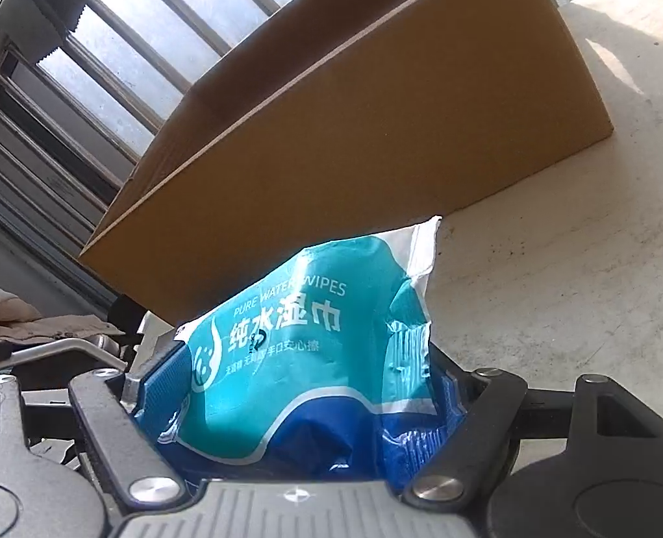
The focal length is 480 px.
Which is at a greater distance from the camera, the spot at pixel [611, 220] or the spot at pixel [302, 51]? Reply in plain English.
Depth comparison of the spot at pixel [611, 220] and the spot at pixel [302, 51]: the farther is the spot at pixel [302, 51].
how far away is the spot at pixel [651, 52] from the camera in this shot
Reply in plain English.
The distance from the camera to the spot at pixel [651, 52] comes out to 0.230m.
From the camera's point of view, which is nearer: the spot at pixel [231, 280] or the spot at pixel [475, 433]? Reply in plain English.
Of the spot at pixel [231, 280] and the spot at pixel [475, 433], the lower depth value goes to the spot at pixel [475, 433].
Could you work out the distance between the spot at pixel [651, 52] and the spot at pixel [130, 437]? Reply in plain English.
From the spot at pixel [651, 52] to the spot at pixel [130, 437] it is 0.325m.
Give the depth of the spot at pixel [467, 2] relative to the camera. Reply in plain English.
The spot at pixel [467, 2] appears at a camera distance of 0.183m.
